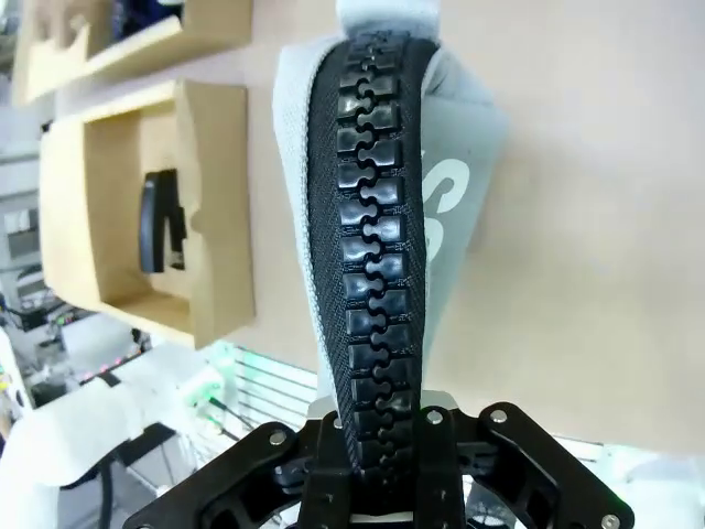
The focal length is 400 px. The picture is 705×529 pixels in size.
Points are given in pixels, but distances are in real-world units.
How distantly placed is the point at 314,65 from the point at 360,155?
0.024 m

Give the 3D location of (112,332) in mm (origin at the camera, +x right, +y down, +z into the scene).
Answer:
(-1381, 346, 1950)

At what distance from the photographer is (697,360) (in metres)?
0.230

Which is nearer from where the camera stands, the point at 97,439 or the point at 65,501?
the point at 97,439

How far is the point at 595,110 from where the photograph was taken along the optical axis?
0.758ft

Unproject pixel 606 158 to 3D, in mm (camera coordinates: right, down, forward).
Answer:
(174, -79, 236)

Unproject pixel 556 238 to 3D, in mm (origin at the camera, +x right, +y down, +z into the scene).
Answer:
(144, -23, 266)

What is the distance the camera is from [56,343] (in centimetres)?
174.3

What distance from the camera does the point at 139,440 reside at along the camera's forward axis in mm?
1855

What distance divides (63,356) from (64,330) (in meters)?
0.145

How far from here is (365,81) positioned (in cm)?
7.1

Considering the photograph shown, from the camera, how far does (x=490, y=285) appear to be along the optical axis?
0.297 m

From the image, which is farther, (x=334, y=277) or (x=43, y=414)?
(x=43, y=414)

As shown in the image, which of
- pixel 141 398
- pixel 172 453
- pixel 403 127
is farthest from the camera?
pixel 172 453

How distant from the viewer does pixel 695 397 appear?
23.4cm

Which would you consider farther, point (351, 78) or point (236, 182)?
point (236, 182)

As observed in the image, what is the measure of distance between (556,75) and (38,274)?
2461mm

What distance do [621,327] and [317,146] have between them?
0.932 feet

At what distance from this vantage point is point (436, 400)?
11.1 centimetres

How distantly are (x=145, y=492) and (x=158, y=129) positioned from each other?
339.9 cm

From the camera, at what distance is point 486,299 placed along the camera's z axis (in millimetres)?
301

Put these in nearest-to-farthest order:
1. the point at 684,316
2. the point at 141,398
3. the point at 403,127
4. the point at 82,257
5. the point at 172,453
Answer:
the point at 403,127
the point at 684,316
the point at 82,257
the point at 141,398
the point at 172,453

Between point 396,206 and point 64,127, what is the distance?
0.508 m
